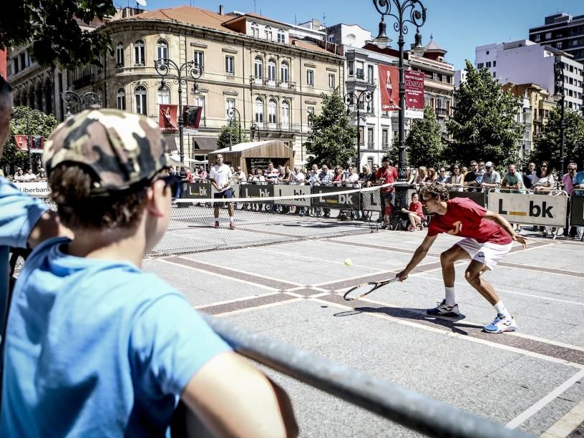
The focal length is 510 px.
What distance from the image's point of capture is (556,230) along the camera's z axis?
14659 mm

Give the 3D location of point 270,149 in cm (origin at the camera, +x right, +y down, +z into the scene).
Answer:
(-163, -540, 3937)

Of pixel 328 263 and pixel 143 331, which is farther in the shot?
pixel 328 263

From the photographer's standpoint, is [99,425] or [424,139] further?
[424,139]

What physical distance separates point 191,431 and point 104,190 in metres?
0.57

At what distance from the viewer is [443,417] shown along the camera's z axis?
0.94 meters

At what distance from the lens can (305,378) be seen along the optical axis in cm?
113

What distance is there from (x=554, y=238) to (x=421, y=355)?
10902 mm

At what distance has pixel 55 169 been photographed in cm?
115

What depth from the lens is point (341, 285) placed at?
328 inches

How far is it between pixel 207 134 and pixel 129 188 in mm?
52594

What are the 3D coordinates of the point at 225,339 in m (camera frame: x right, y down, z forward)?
(-0.18, 0.32, 1.34)

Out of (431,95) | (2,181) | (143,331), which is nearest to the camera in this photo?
(143,331)

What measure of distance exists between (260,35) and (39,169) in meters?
29.0

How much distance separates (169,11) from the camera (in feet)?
175

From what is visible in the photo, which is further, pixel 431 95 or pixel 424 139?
pixel 431 95

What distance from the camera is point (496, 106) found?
44825mm

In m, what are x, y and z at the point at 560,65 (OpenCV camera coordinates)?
(13.72, -7.86, 26.12)

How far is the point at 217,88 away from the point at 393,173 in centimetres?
4007

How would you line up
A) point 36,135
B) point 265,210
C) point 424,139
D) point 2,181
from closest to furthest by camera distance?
point 2,181 → point 265,210 → point 36,135 → point 424,139

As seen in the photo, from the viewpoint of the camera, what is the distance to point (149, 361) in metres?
1.01

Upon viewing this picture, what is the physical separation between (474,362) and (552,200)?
36.5 feet

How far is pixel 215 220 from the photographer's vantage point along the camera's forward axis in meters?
17.5
